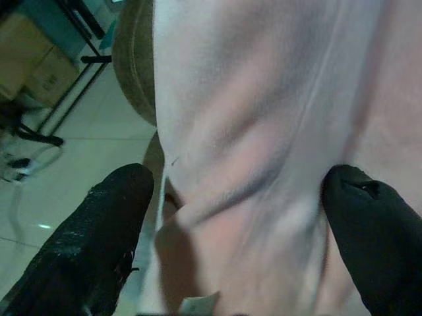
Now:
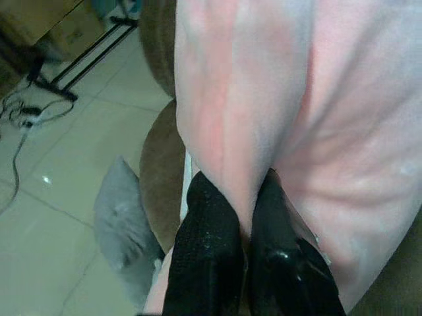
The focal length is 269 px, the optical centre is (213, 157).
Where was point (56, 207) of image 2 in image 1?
hidden
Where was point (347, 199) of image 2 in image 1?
hidden
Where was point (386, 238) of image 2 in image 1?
hidden
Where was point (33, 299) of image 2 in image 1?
out of view
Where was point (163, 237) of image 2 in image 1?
hidden
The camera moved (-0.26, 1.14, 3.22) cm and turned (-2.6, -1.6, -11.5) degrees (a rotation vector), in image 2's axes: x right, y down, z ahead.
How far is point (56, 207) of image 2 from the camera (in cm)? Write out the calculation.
Match in image 1: hidden, so can't triangulate
Depth ≈ 101.7 cm
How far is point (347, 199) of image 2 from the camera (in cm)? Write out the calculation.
Match in image 1: hidden, so can't triangulate
Depth ≈ 10.9 cm
